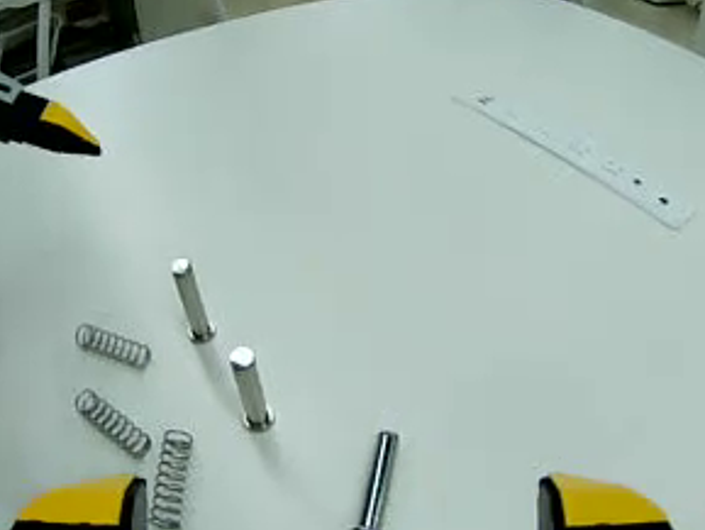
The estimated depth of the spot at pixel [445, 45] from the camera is 0.70 meters.
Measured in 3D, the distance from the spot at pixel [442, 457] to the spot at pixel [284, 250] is 0.19 meters.
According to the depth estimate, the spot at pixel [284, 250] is 0.38 meters from the camera.
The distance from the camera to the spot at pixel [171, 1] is 2.57 meters.
